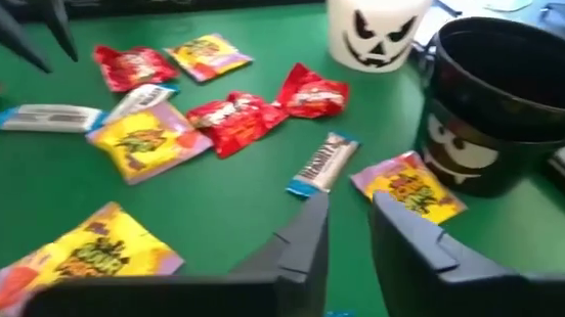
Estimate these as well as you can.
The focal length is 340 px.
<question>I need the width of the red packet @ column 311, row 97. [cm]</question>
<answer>Around 7.4 cm across.</answer>
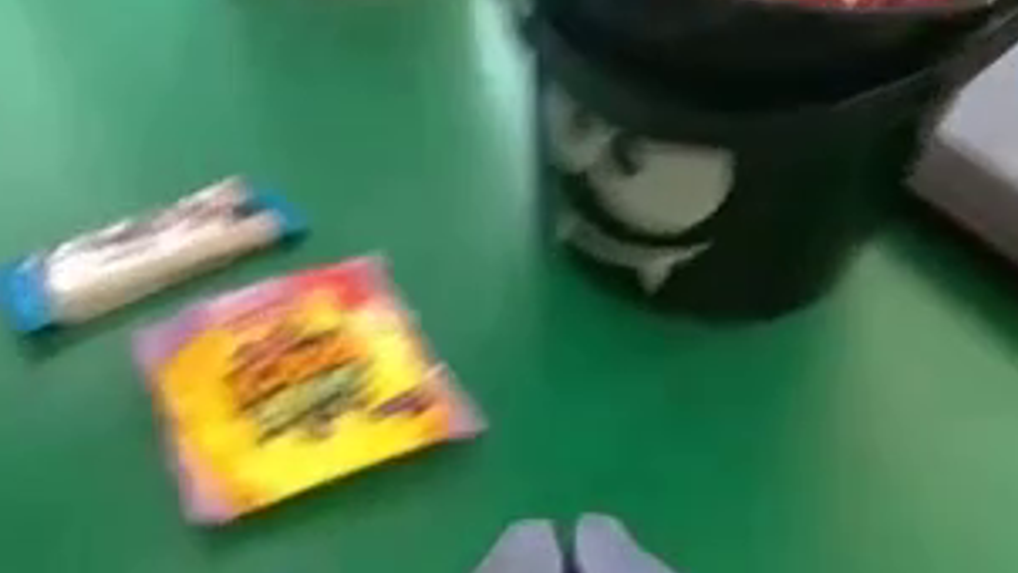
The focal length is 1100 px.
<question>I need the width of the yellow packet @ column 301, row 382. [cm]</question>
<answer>Around 7.4 cm across.</answer>
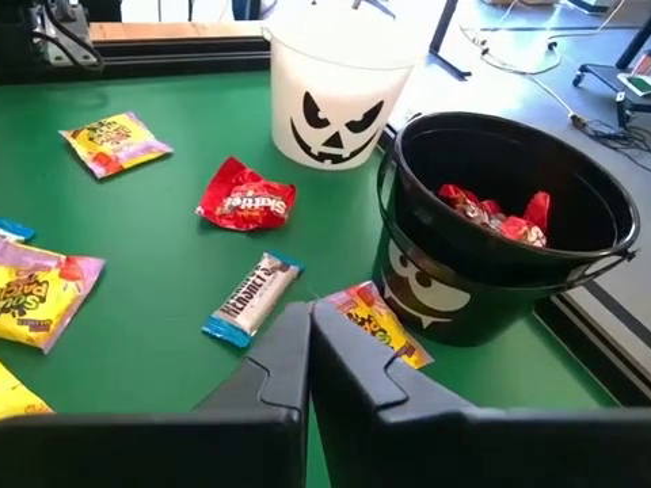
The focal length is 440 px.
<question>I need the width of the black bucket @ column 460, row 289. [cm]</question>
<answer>Around 16.4 cm across.</answer>
